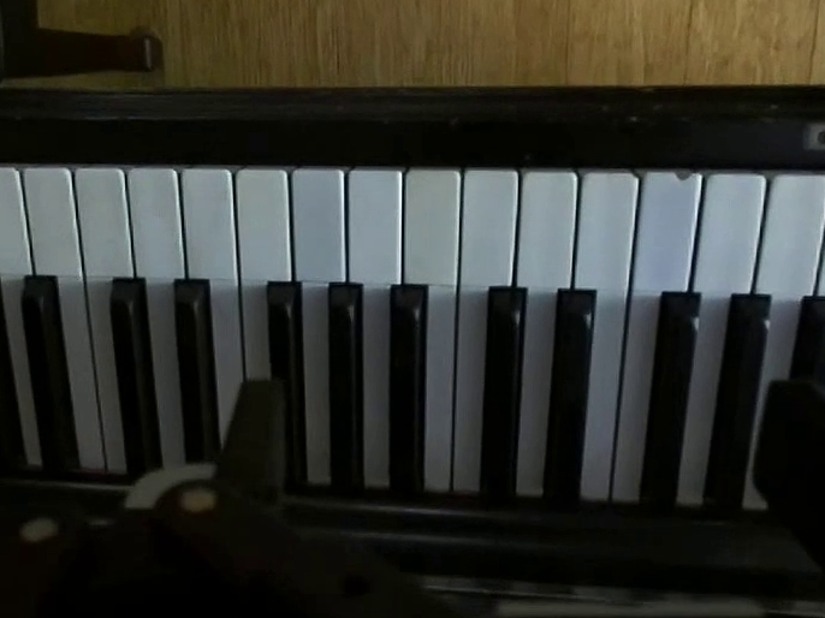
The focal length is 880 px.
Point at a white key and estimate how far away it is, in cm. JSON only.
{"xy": [486, 253], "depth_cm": 36.0}
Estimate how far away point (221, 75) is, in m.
1.070
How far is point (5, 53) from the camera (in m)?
0.710
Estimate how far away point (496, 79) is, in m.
1.024
